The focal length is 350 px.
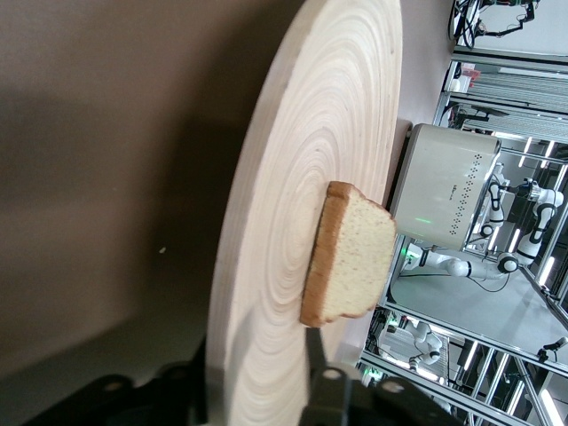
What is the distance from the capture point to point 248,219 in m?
0.104

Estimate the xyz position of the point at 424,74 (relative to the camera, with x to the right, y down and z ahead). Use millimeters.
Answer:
(292, -301, 724)

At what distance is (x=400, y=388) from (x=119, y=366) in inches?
4.38

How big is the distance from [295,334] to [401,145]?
1.888 feet

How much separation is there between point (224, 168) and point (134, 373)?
4.03 inches

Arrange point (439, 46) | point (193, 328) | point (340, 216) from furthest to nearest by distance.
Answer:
point (439, 46) > point (340, 216) > point (193, 328)

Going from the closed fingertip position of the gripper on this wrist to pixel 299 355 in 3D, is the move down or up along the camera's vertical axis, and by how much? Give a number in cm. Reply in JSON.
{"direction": "down", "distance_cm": 3.5}

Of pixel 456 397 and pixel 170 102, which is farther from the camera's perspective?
pixel 456 397

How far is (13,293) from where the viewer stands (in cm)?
9.6

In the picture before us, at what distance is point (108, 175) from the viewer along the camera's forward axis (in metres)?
0.113

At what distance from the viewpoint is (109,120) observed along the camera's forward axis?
10.8cm

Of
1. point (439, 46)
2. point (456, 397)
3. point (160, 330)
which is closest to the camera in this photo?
point (160, 330)

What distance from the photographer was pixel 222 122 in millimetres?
158

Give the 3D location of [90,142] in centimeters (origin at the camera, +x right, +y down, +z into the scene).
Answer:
(-6.0, -2.3, 10.4)

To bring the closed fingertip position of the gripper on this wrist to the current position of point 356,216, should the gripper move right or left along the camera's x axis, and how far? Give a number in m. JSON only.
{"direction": "right", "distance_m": 0.061}

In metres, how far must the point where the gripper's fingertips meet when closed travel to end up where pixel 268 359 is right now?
0.032

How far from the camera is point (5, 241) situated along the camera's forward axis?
0.296 feet

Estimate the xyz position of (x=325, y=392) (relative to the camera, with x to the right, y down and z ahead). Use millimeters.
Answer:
(12, 55, 106)

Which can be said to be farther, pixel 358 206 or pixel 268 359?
pixel 358 206

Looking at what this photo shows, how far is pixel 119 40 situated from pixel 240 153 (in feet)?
0.271

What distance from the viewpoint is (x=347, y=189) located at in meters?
0.238

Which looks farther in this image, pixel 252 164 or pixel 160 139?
pixel 160 139

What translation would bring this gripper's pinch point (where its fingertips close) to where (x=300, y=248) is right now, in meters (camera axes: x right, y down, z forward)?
(0.019, -0.042, 0.055)

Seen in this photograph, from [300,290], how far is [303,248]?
1.22 inches

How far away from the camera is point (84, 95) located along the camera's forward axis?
0.098 meters

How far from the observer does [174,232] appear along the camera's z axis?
149 millimetres

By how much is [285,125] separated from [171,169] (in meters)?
0.056
